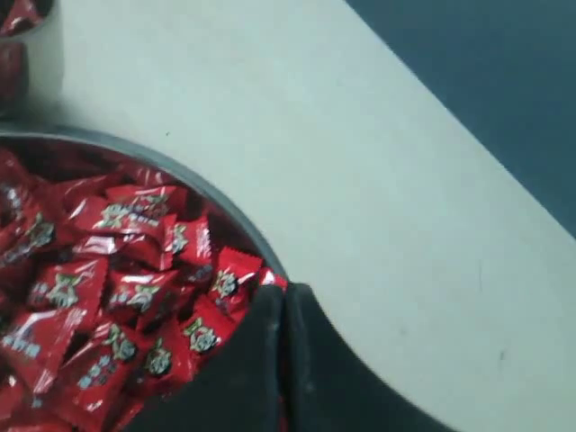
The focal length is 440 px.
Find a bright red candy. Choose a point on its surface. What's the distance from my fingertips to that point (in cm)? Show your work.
Where the fingertips would meet: pixel (284, 314), depth ~ 12.0 cm
Bright red candy: pixel (67, 285), depth ~ 18.7 cm
Forward = object depth - fingertip depth = 18.7 - 12.0 = 6.7 cm
Right of the fingertips ~ -9.1 cm
Down from the fingertips ~ 0.5 cm
Total distance = sqrt(forward**2 + right**2 + down**2) = sqrt(6.7**2 + (-9.1)**2 + 0.5**2) = 11.3 cm
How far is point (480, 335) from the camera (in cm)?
30.8
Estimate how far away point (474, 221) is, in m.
0.366
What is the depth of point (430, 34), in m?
0.417
